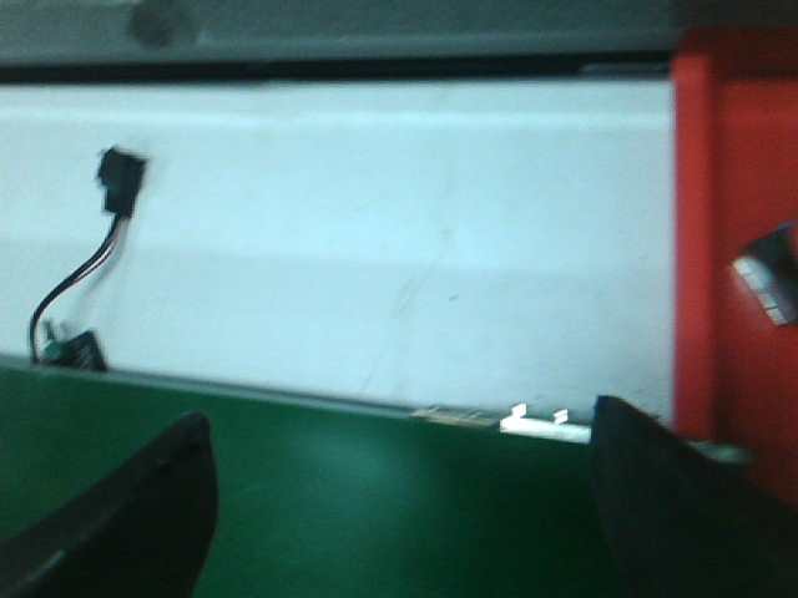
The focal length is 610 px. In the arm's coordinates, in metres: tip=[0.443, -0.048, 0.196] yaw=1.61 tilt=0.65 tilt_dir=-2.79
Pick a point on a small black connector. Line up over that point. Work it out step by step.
Small black connector: at (120, 173)
Going straight down, the gripper lands at: (478, 448)
Offset right in the picture ≈ -0.198 m
Offset up in the picture ≈ 0.151 m
Picture right, in the arm's axes = (cos(yaw), sin(yaw)) = (cos(1.61), sin(1.61)) = (-0.039, 0.999)
Picture up, in the arm's axes = (-sin(yaw), cos(yaw)) = (-0.999, -0.039)
Move = offset right * picture right + offset up * picture up = -0.198 * (-0.039, 0.999) + 0.151 * (-0.999, -0.039) = (-0.143, -0.204) m
New position = tip + move = (0.443, -0.048) + (-0.143, -0.204) = (0.300, -0.252) m
Length of the move = sqrt((-0.143)^2 + (-0.204)^2) = 0.249 m
Lined up before the move (within 0.02 m)? 0.249 >= 0.02, so no
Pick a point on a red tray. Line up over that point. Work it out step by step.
Red tray: at (736, 75)
Going straight down, the gripper lands at: (478, 448)
Offset right in the picture ≈ 0.116 m
Offset up in the picture ≈ 0.160 m
Picture right, in the arm's axes = (cos(yaw), sin(yaw)) = (cos(1.61), sin(1.61)) = (-0.039, 0.999)
Picture up, in the arm's axes = (-sin(yaw), cos(yaw)) = (-0.999, -0.039)
Move = offset right * picture right + offset up * picture up = 0.116 * (-0.039, 0.999) + 0.160 * (-0.999, -0.039) = (-0.164, 0.110) m
New position = tip + move = (0.443, -0.048) + (-0.164, 0.110) = (0.279, 0.062) m
Length of the move = sqrt((-0.164)^2 + 0.110^2) = 0.197 m
Lined up before the move (within 0.02 m)? 0.197 >= 0.02, so no
